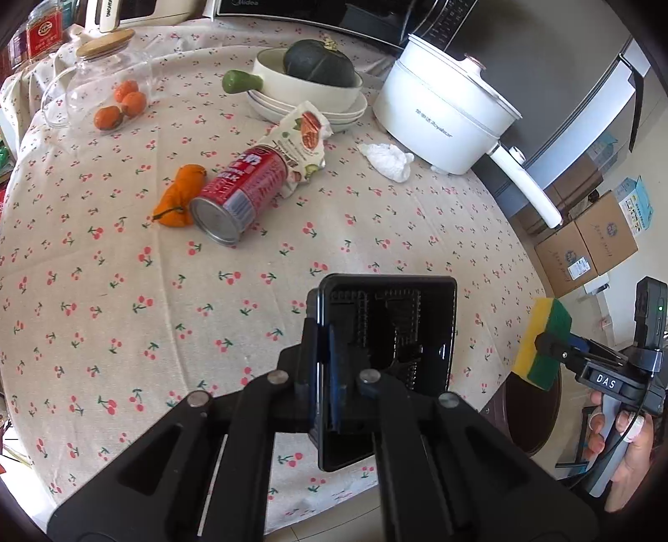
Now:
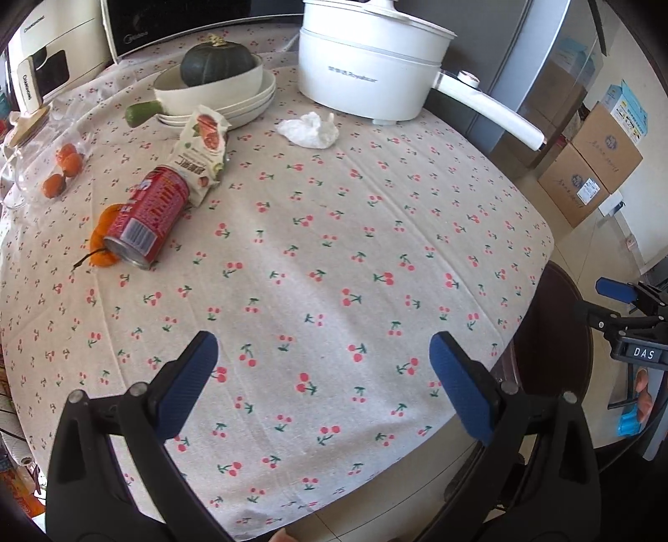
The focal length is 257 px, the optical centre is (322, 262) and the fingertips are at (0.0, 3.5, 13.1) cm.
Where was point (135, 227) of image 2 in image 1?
[241, 199]
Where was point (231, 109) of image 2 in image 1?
[329, 115]
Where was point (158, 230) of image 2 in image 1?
[258, 211]
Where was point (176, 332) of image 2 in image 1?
[256, 318]
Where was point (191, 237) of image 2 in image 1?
[278, 226]
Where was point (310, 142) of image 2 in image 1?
[392, 173]
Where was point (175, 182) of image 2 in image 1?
[281, 169]
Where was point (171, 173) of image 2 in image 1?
[279, 158]
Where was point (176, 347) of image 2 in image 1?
[253, 332]
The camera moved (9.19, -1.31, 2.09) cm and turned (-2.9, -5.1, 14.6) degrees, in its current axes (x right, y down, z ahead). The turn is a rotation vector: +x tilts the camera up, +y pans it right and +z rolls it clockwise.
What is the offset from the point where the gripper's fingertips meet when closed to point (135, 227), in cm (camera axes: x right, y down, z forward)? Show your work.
In image 1: (241, 199)
Lens distortion: too large to triangulate
Estimated depth ≈ 16.1 cm
Right of the camera ≈ -14.7 cm
Down from the camera ≈ -2.8 cm
From the fingertips = (right, down, depth) - fingertips = (-14.7, -2.8, 16.1) - (0.0, 3.5, 13.1) = (-14.7, -6.3, 3.0) cm
Would the fingertips close on that exact spot? no
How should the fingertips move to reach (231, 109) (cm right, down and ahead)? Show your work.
In image 1: (329, 115)
Lens distortion: too large to triangulate
Estimated depth ≈ 24.1 cm
Right of the camera ≈ -10.4 cm
Down from the camera ≈ -17.4 cm
From the fingertips = (right, down, depth) - fingertips = (-10.4, -17.4, 24.1) - (0.0, 3.5, 13.1) = (-10.4, -20.9, 11.0) cm
Would the fingertips close on that exact spot? no
